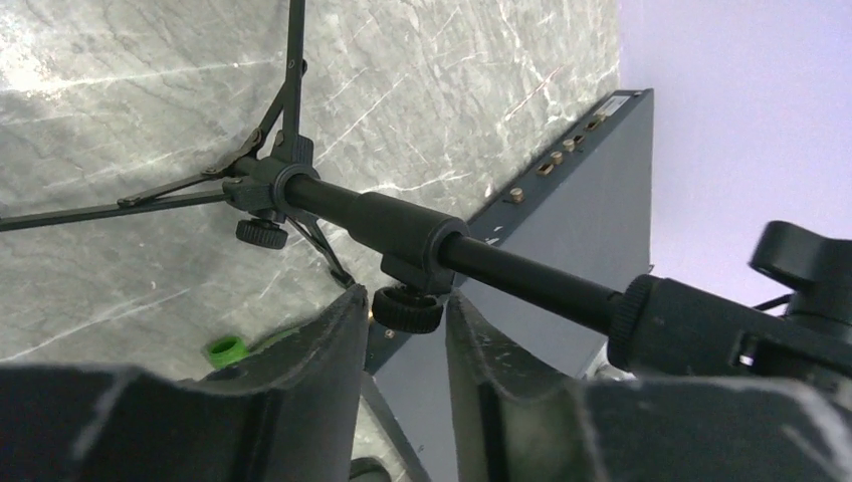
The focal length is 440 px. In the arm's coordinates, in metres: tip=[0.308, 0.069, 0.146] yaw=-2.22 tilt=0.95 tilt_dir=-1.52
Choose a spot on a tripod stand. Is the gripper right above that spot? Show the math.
Tripod stand: pixel (402, 226)
Going straight down, the gripper lands at: (277, 238)
Offset right in the picture ≈ -0.007 m, ignoring height (the point only appears right of the landing spot because of the viewpoint)
Offset up in the picture ≈ 0.027 m
Picture right, in the arm's axes = (cos(yaw), sin(yaw)) = (cos(-2.22), sin(-2.22)) = (-0.605, -0.797)
Picture up, in the arm's axes = (-sin(yaw), cos(yaw)) = (0.797, -0.605)
Move = offset right × picture right + offset up × picture up = -0.007 × (-0.605, -0.797) + 0.027 × (0.797, -0.605) = (0.026, -0.011) m
Target = tip + move = (0.308, 0.069) + (0.026, -0.011) = (0.334, 0.058) m
Length of the move = √(0.026² + (-0.011)²) = 0.028 m
Lined up (within 0.02 m)? 0.028 ≥ 0.02, so no
